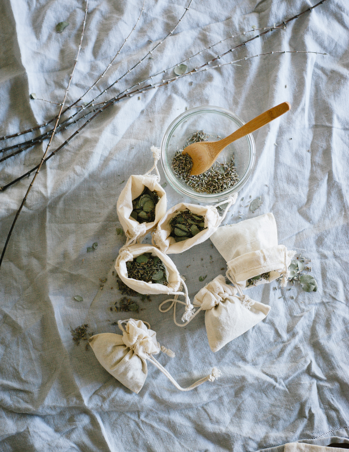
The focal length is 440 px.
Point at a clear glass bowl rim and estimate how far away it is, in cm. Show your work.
Position in the image: (200, 194)
Edge pixels: (194, 107), (217, 201)
Size in pixels = √((217 - 194)² + (201 - 107)²) = 97 px
Real size ≈ 13.0 cm
Distance from the camera = focal length · real size / size in pixels = 440 · 13.0 / 97 = 59.0 cm
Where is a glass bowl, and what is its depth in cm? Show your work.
Position in the image: (216, 131)
Edge pixels: (168, 129), (252, 168)
Size in pixels = √((252 - 168)² + (168 - 129)²) = 93 px
Real size ≈ 13.0 cm
Distance from the camera = focal length · real size / size in pixels = 440 · 13.0 / 93 = 61.5 cm
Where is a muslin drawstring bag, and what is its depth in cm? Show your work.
Position in the image: (134, 355)
Edge pixels: (89, 338), (213, 381)
Size in pixels = √((213 - 89)² + (381 - 338)²) = 131 px
Real size ≈ 17.4 cm
Distance from the camera = focal length · real size / size in pixels = 440 · 17.4 / 131 = 58.4 cm
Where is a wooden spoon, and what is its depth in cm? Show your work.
Position in the image: (214, 148)
Edge pixels: (190, 172), (289, 104)
Size in pixels = √((289 - 190)² + (172 - 104)²) = 120 px
Real size ≈ 15.4 cm
Distance from the camera = focal length · real size / size in pixels = 440 · 15.4 / 120 = 56.5 cm
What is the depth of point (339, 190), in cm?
63.7
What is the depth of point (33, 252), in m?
0.613
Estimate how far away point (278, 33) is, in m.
0.632
